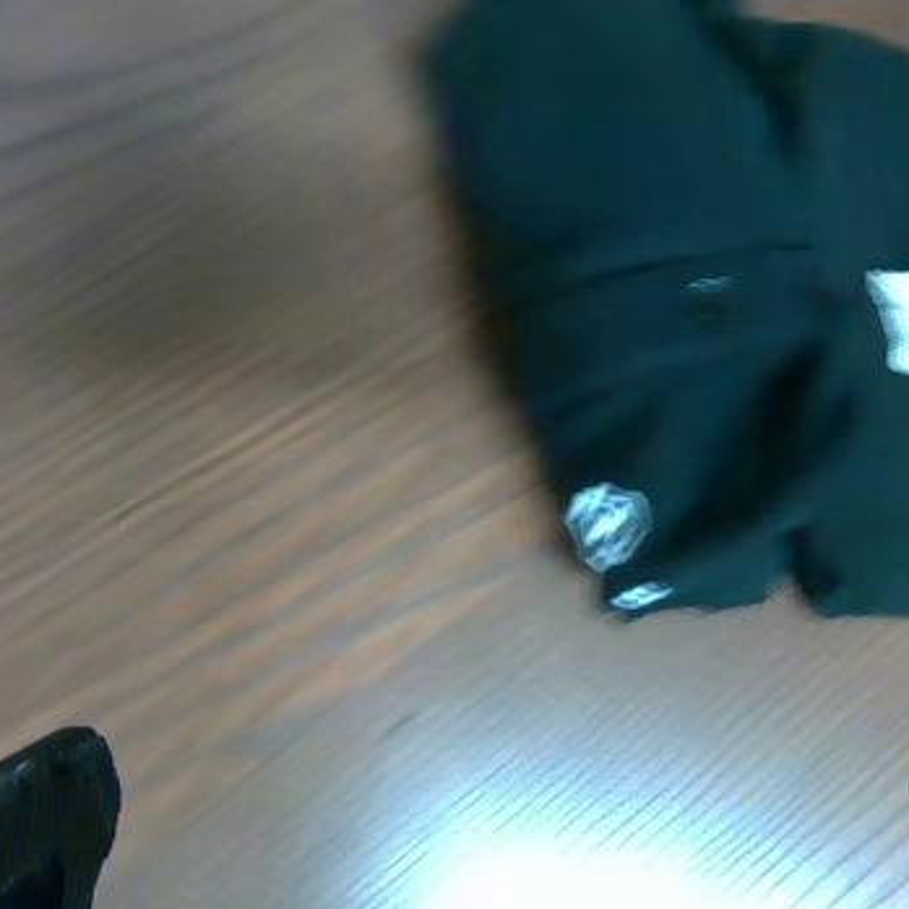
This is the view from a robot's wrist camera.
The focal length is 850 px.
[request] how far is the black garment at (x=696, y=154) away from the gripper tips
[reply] 20.2 centimeters
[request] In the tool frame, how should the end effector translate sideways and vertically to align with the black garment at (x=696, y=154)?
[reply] 5.2 centimeters to the right, 4.7 centimeters up
